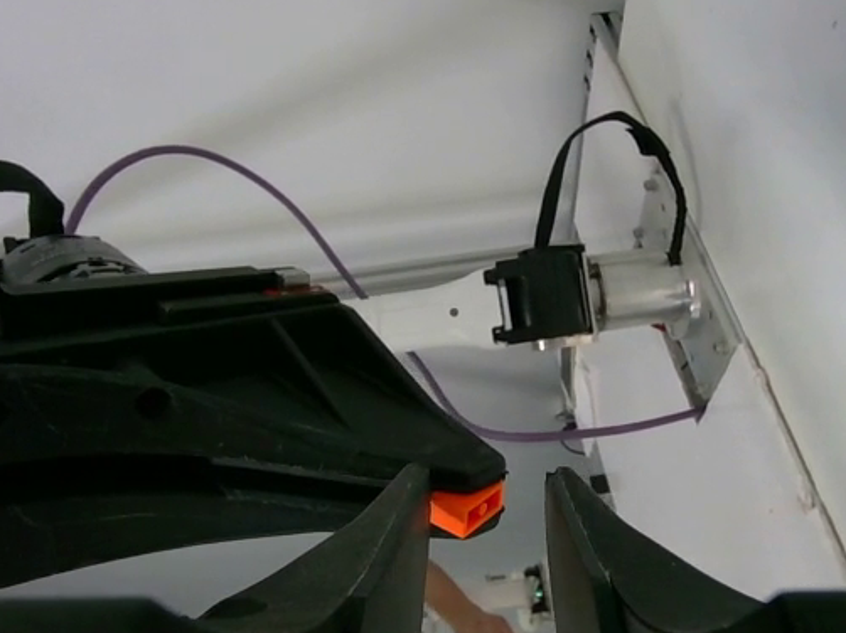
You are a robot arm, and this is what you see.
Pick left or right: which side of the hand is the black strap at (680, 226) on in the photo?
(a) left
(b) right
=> (b) right
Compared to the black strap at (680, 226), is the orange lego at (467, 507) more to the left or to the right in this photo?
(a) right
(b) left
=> (b) left
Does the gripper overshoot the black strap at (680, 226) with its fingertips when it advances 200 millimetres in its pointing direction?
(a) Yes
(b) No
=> (b) No
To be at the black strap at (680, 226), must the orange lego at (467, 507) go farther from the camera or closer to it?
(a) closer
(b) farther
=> (b) farther
